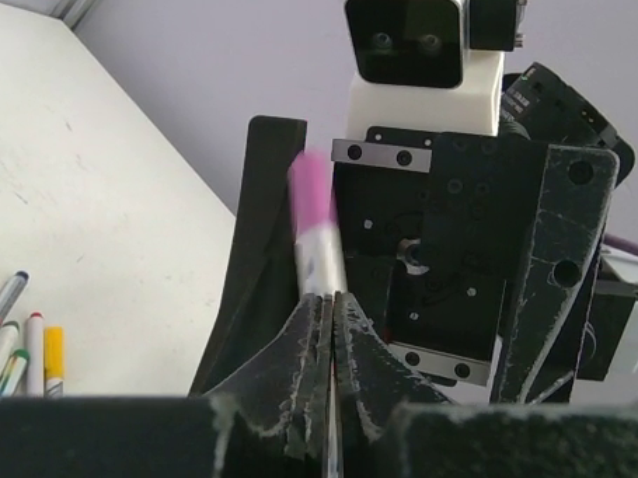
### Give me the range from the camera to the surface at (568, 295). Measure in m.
Around 0.160m

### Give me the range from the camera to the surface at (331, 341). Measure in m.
Around 0.108m

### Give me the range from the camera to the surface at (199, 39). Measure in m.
Around 0.733m

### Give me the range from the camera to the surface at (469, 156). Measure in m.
Around 0.192m

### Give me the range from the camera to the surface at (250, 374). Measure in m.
Around 0.089m

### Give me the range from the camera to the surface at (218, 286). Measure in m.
Around 0.573m

